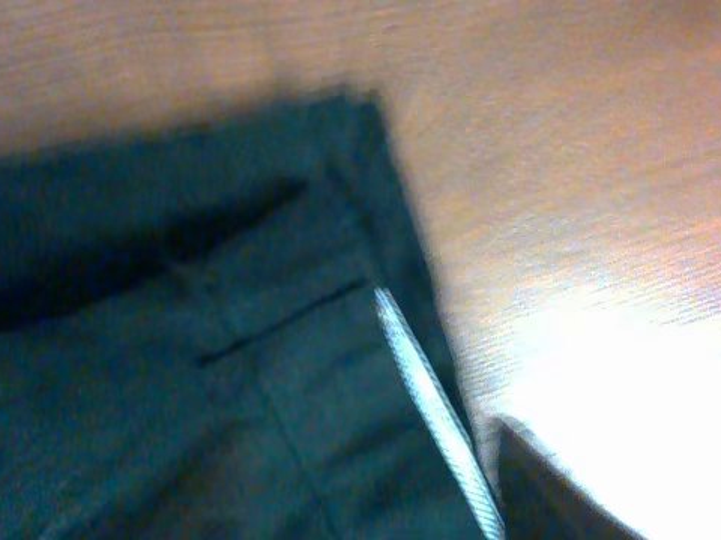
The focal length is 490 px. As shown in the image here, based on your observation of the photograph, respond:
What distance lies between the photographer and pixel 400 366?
162mm

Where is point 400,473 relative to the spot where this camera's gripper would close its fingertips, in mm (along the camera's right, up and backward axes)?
(12, -34, -67)

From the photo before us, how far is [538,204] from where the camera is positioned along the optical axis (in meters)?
0.18

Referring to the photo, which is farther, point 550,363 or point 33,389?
point 550,363

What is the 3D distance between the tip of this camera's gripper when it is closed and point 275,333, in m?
0.07

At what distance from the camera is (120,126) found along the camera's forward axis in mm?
154

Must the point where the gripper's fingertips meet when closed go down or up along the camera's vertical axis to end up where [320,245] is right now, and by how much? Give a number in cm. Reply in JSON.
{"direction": "up", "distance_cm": 4.2}

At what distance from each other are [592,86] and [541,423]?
0.418ft

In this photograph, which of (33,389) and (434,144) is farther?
(434,144)

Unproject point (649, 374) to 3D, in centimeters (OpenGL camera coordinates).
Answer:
(10.9, -3.9, -18.0)

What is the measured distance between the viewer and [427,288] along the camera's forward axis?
16.7 centimetres

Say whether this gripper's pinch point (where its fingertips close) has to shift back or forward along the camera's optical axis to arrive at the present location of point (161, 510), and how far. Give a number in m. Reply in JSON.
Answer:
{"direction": "back", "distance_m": 0.034}

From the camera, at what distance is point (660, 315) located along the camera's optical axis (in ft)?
0.60

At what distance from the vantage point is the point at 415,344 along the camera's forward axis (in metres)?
0.16

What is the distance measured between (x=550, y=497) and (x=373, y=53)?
150 mm

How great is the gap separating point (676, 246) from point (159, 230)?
188 millimetres

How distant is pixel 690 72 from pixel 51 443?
0.860ft

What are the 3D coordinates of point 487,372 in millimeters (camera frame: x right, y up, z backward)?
(44, -36, -169)

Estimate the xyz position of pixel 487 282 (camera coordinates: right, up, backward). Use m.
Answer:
(0.045, -0.005, -0.171)

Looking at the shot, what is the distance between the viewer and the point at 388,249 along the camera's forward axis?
163mm

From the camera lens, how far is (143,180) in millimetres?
152

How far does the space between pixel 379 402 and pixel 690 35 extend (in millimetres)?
190

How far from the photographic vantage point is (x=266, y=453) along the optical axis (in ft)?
0.51

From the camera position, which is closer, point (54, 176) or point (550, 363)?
point (54, 176)

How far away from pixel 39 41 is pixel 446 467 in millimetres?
188
